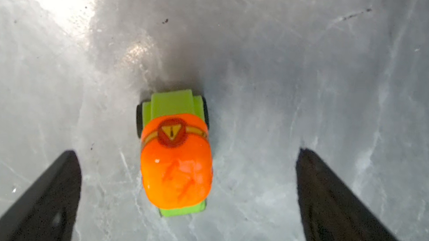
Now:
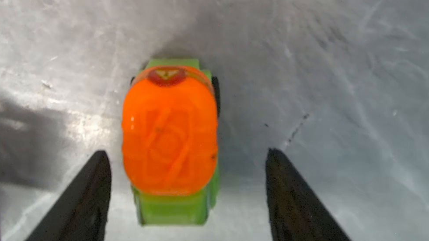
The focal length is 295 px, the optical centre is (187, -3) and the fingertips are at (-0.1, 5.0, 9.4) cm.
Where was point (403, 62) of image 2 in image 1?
out of view
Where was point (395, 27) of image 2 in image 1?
out of view
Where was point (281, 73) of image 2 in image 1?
out of view
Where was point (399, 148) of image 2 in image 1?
[397, 73]
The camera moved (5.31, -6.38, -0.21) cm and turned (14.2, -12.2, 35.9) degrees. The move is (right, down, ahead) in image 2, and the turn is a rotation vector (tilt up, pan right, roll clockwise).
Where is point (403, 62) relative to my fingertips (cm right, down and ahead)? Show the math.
Match in image 1: out of view, so can't triangulate
Depth by eye ≈ 10.8 cm
Right of the camera ≈ 7.9 cm
Down from the camera ≈ 2.2 cm
Offset = (right, down, depth) - fingertips = (7.9, 2.2, 10.8) - (-0.1, 5.0, 9.4) = (8.0, -2.8, 1.4) cm
Is that point where the fingertips would close? no
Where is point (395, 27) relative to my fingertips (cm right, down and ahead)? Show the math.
Match in image 1: out of view, so can't triangulate
Depth by eye ≈ 10.8 cm
Right of the camera = (x - centre x) × depth / focal length = (395 - 187) × 10.8 / 295 = 7.6 cm
Down from the camera = (y - centre y) × depth / focal length = (27 - (-3)) × 10.8 / 295 = 1.1 cm
Offset = (right, down, depth) - fingertips = (7.6, 1.1, 10.8) - (-0.1, 5.0, 9.4) = (7.7, -3.9, 1.4) cm
Is that point where the fingertips would close? no
